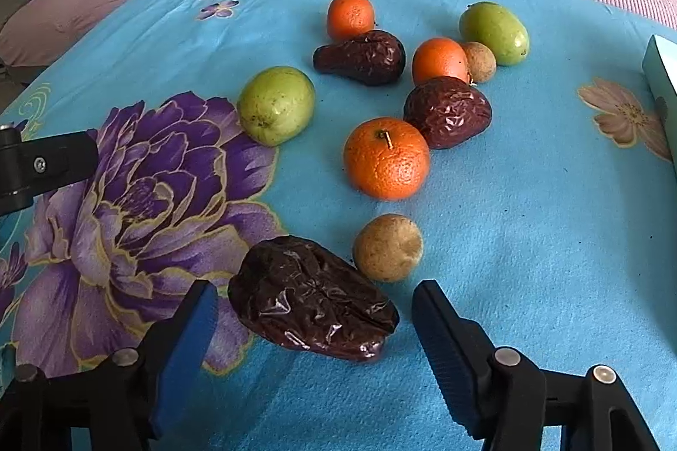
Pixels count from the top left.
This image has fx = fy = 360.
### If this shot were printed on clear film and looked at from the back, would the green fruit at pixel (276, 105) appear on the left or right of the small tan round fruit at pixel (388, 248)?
right

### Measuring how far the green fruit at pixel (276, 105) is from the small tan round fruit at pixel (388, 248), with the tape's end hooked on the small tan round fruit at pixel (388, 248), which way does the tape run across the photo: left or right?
left

